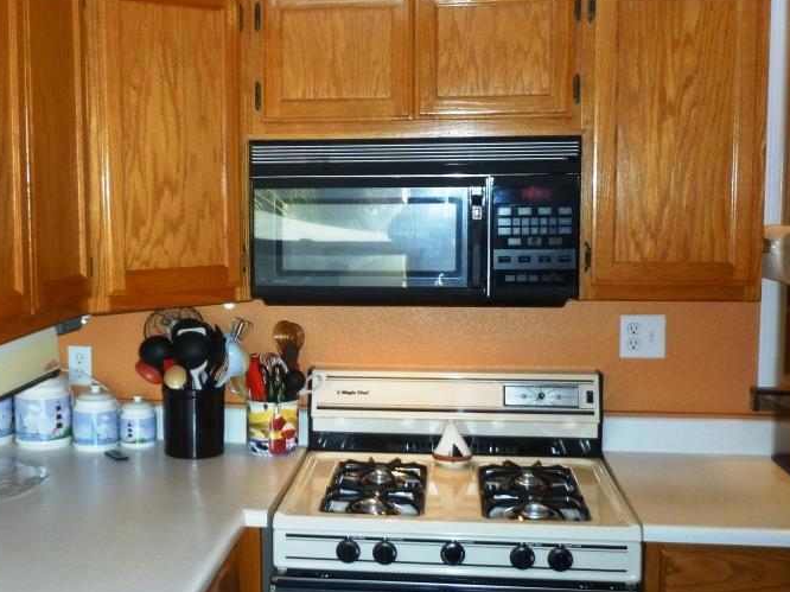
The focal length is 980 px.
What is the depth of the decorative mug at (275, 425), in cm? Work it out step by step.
Endpoints: (271, 402), (271, 455)
Real size ≈ 14.4 cm
Size in pixels = 455 - 402 = 53 px
Depth = focal length * real size / size in pixels = 980 * 14.4 / 53 = 266.3 cm
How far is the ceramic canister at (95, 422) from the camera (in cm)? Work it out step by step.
Endpoints: (95, 384), (95, 451)
Real size ≈ 18.1 cm
Size in pixels = 451 - 384 = 67 px
Depth = focal length * real size / size in pixels = 980 * 18.1 / 67 = 264.7 cm
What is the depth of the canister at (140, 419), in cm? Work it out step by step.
Endpoints: (138, 395), (138, 449)
Real size ≈ 14.8 cm
Size in pixels = 449 - 395 = 54 px
Depth = focal length * real size / size in pixels = 980 * 14.8 / 54 = 268.6 cm
